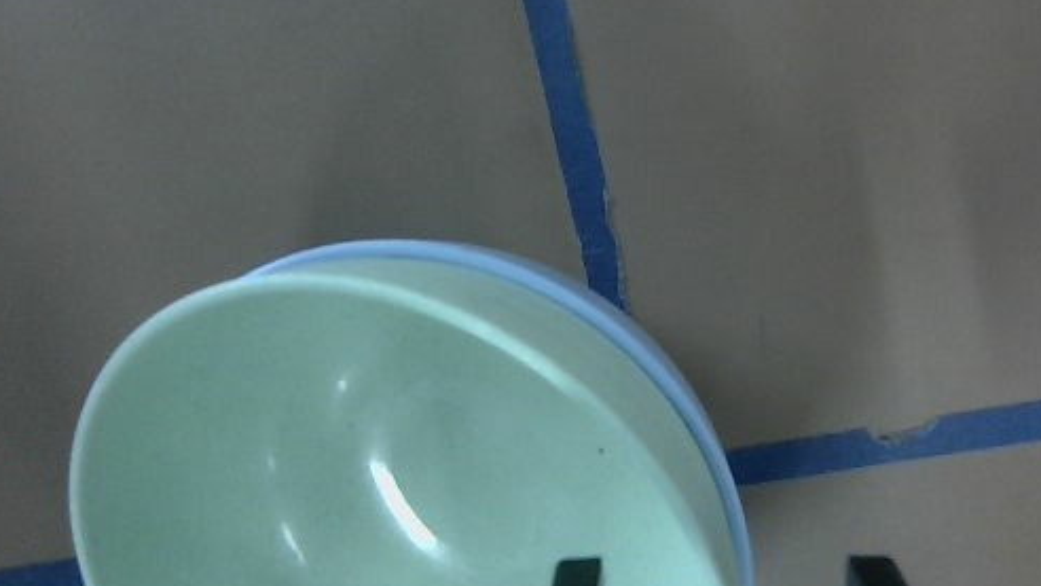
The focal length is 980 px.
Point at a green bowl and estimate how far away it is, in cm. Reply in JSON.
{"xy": [343, 462], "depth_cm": 23.7}
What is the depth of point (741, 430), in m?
0.24
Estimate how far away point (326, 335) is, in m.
0.22
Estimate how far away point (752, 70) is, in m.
0.23
